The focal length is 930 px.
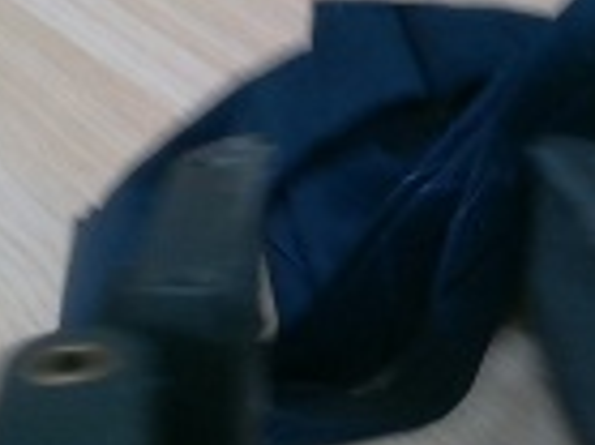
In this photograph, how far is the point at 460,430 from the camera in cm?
10.3

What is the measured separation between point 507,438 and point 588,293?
0.032m

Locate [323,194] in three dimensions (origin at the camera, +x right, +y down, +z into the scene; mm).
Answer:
(3, -3, 102)

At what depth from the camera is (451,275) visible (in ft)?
0.297

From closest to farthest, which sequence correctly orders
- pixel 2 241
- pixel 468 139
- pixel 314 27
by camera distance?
pixel 468 139 < pixel 314 27 < pixel 2 241

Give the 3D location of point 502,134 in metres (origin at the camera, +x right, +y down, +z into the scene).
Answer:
(0.020, -0.008, 0.088)

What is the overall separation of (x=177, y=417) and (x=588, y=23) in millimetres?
51

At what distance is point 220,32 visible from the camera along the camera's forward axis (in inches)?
6.36

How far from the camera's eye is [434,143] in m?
0.098

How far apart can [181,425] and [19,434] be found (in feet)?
0.051

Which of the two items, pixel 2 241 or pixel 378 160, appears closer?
pixel 378 160

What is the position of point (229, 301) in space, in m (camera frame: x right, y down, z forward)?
(-0.005, 0.006, 0.072)

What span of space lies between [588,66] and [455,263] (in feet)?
0.074

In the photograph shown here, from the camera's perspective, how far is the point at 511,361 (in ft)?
0.317

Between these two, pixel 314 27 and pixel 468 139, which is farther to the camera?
pixel 314 27

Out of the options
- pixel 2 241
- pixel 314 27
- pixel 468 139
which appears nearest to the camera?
pixel 468 139

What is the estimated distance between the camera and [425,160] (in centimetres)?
9.1

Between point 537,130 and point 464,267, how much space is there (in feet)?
0.049

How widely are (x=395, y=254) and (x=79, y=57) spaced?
4.05 inches

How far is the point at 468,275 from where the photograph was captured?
0.299 ft

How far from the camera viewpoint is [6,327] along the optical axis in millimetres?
147

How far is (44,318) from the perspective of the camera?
5.68 inches

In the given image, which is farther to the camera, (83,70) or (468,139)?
(83,70)
